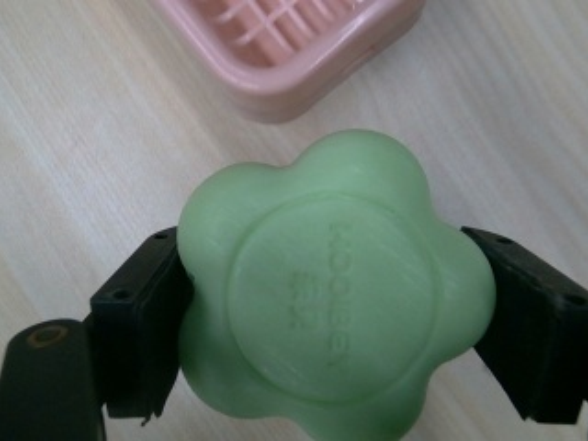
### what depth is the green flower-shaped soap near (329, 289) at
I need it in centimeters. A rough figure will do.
7

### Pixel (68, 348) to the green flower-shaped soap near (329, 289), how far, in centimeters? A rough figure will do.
4

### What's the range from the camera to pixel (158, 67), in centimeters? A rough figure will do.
15

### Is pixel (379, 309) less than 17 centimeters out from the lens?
Yes

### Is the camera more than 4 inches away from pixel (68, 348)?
No

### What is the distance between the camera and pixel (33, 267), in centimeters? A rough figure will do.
15

